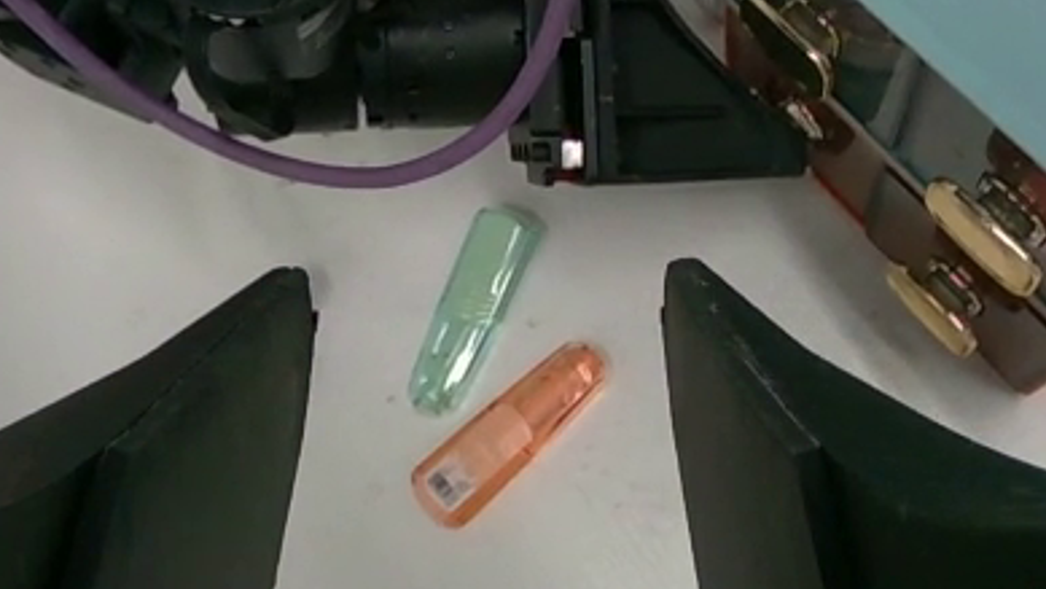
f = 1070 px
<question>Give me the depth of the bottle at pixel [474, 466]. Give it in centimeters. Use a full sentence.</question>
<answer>The range from the camera to the bottle at pixel [474, 466] is 39.0 centimeters.</answer>
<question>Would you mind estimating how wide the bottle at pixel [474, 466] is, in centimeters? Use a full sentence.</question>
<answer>The bottle at pixel [474, 466] is approximately 2.4 centimeters in width.</answer>
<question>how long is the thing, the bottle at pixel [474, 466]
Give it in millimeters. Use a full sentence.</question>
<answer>Taking its longest dimension, the bottle at pixel [474, 466] measures about 84 millimeters.</answer>
